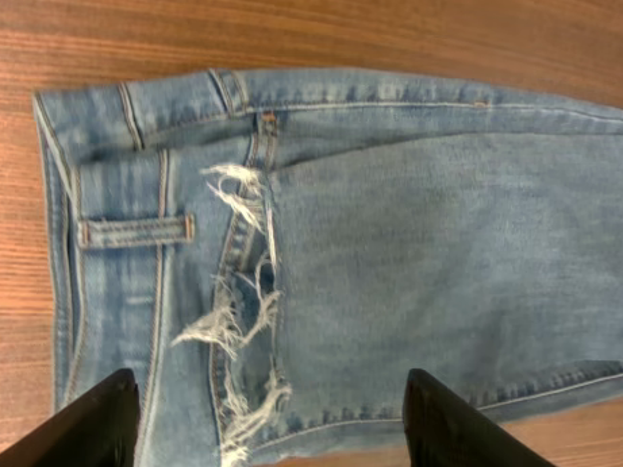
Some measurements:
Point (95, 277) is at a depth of 21.1 centimeters.
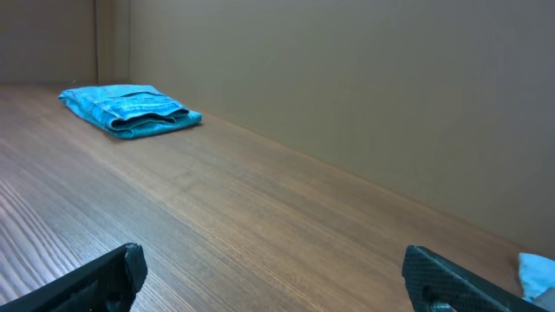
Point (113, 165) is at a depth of 48.0 centimeters.
